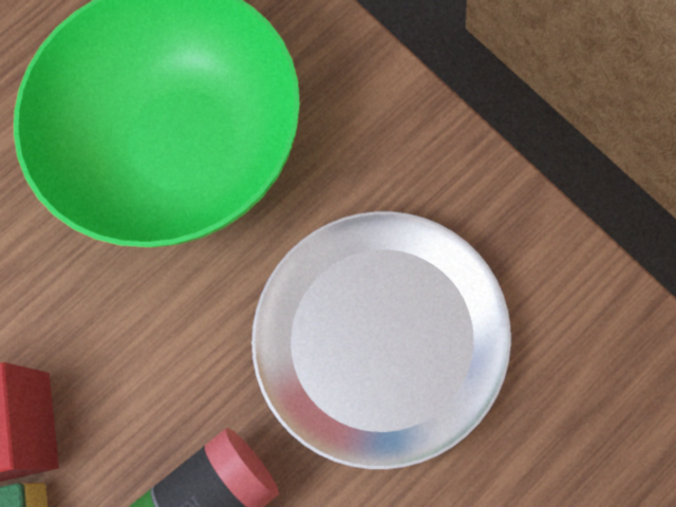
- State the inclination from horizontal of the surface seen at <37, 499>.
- ~90°
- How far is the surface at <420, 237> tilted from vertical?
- ~62°
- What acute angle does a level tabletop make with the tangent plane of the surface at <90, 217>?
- ~59°
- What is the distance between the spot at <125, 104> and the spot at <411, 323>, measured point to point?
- ~25.1 centimeters
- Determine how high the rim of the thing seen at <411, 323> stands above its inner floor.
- ~1.2 centimeters
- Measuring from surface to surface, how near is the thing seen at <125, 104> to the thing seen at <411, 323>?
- ~3.8 centimeters
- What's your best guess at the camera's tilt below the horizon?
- ~74°
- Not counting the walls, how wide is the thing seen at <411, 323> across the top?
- ~15.8 centimeters
